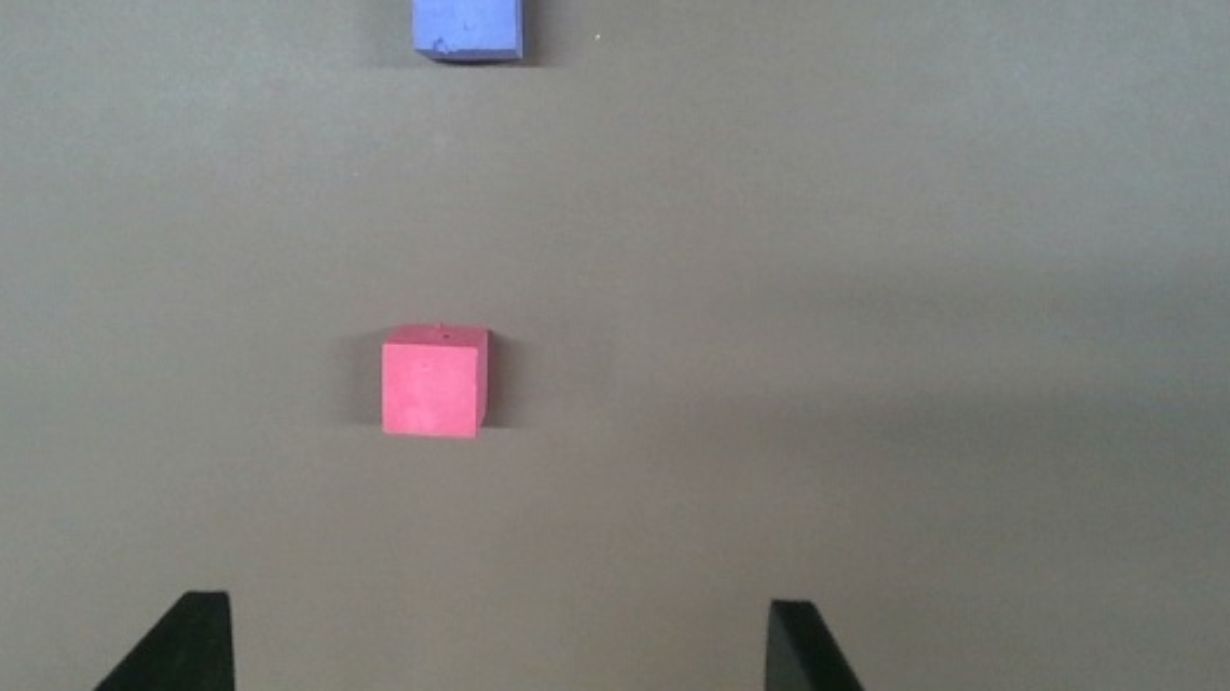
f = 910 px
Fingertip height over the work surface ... 0.458 metres.
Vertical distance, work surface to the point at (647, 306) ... 0.000 metres.
